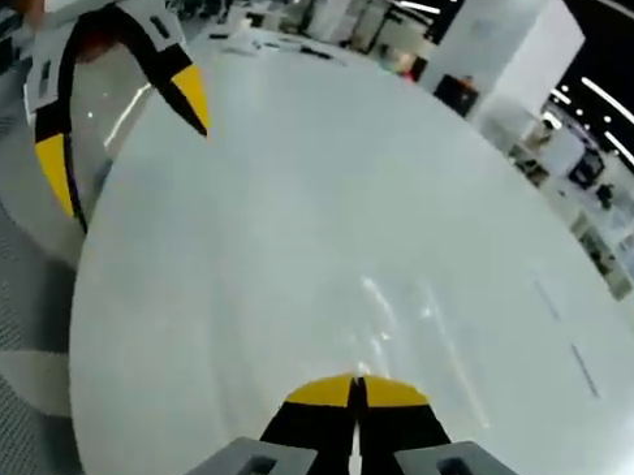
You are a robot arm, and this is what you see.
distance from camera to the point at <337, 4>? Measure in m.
2.831 metres
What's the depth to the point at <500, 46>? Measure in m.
1.393 metres
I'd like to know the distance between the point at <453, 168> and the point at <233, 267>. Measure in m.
0.517 metres
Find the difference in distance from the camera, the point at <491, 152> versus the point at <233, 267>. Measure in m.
0.664 metres
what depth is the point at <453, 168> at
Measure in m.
0.535 metres
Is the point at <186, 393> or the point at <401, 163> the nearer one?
the point at <186, 393>
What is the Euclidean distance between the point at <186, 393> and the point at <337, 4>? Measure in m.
4.318 metres
